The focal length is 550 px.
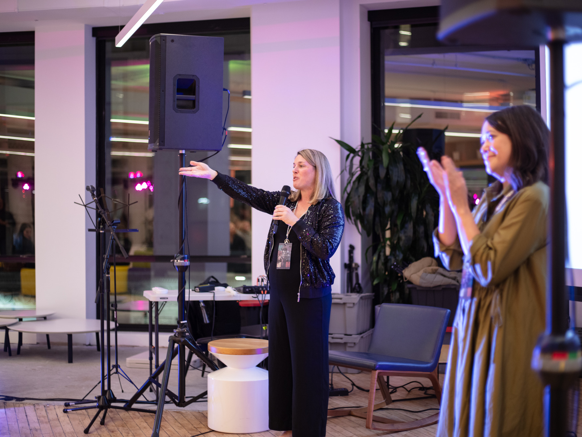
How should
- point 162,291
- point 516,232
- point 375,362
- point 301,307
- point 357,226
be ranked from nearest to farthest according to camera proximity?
point 516,232
point 301,307
point 375,362
point 162,291
point 357,226

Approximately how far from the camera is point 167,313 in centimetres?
599

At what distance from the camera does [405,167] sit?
4.98 meters

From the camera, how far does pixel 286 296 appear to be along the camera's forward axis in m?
2.75

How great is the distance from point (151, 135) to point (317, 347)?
4.89ft

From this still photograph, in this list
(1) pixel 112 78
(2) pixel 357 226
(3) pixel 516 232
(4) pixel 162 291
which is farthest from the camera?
(1) pixel 112 78

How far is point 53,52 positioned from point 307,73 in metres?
2.85

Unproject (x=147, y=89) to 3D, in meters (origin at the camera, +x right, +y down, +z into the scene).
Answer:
(-1.60, -1.43, 6.18)

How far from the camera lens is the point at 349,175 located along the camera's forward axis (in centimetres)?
510

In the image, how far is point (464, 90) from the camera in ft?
18.2

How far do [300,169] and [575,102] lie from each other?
4.99ft

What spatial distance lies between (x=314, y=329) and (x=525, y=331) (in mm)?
1424

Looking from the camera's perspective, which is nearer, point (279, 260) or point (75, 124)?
point (279, 260)

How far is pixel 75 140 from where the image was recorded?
590 centimetres

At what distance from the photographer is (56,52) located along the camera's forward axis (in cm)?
600

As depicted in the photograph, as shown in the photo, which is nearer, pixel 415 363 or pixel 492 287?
pixel 492 287

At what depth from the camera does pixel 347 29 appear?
17.6 ft

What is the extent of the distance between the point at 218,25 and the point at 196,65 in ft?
9.96

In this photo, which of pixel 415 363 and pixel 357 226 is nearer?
pixel 415 363

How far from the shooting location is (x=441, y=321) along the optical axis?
3.47 metres

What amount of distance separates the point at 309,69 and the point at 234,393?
3.22 m

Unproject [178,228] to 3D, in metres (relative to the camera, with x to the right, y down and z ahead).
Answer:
(-0.63, 0.06, 3.12)

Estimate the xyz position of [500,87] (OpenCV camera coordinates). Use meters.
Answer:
(2.10, -1.31, 5.46)
